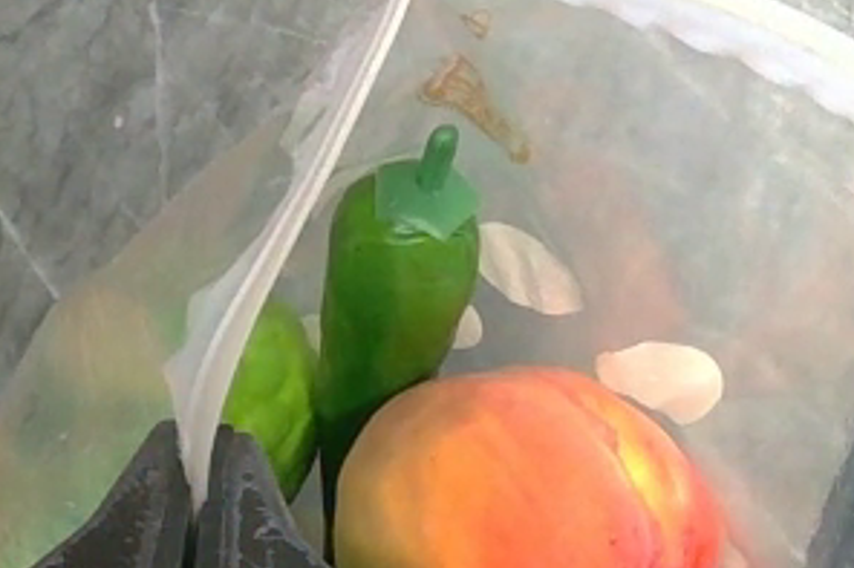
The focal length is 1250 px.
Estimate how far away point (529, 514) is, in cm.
24.1
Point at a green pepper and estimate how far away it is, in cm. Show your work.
Location: (396, 281)
Endpoints: (320, 310), (458, 325)
Size in the image = √((458 − 320)² + (325 − 310)²) = 139 px
Real size ≈ 2.9 cm
Depth = focal length × real size / size in the image = 1250 × 2.9 / 139 = 26.1 cm
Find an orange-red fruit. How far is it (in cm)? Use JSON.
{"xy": [532, 520], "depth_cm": 24.0}
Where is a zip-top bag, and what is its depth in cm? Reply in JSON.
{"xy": [777, 44], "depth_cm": 17.3}
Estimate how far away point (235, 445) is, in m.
0.134
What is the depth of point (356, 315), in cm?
26.1
